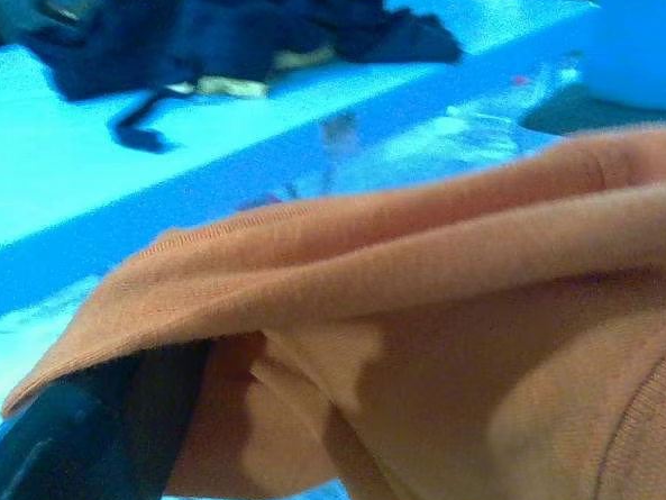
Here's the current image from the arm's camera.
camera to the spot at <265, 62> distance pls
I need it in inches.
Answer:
Approximately 14.8in.
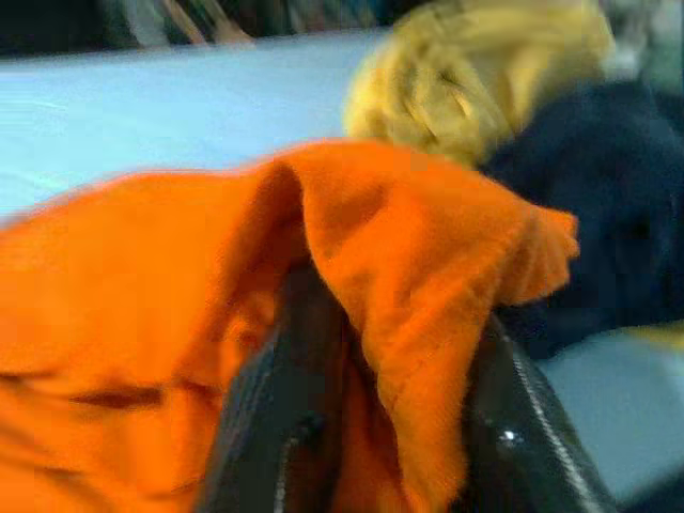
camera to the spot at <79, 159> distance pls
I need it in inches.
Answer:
Approximately 13.3in.
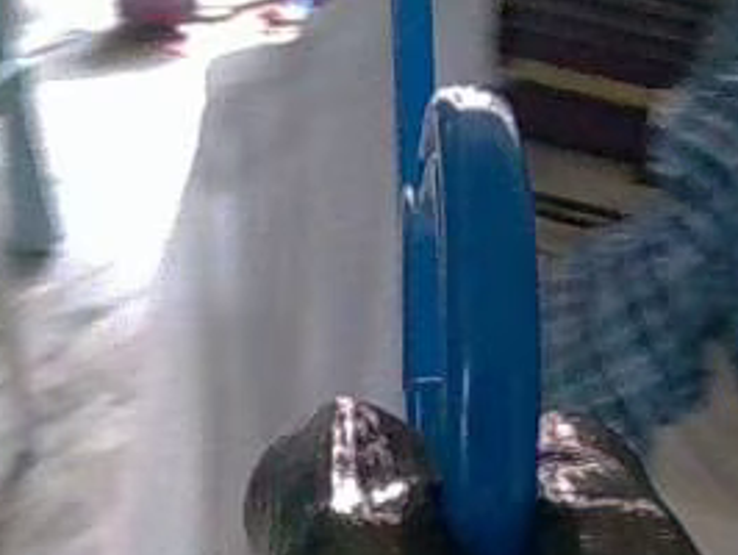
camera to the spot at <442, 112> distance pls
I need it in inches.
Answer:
Approximately 3.5in.
